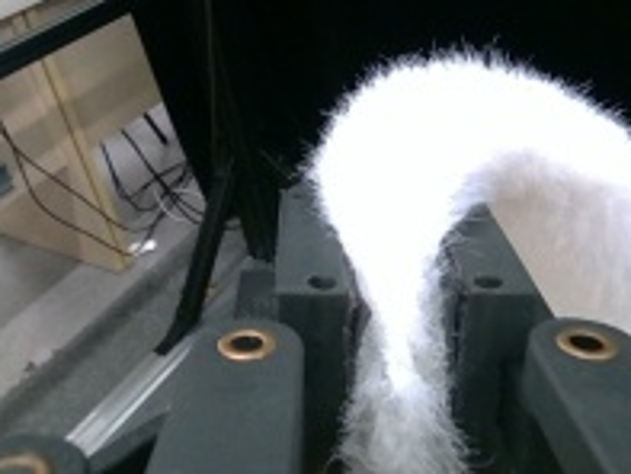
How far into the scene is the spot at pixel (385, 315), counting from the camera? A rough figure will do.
9 cm or so.
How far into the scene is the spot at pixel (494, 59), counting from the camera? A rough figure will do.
129 cm or so.
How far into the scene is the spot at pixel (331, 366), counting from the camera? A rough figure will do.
9 cm or so.
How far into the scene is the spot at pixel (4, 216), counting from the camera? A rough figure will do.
182 cm or so.
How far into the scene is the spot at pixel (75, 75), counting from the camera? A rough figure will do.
153 cm or so.
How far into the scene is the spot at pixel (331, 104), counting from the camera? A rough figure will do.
161 cm or so.
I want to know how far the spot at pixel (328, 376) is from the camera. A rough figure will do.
9 cm.
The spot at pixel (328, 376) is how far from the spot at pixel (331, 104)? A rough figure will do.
I get 156 cm.
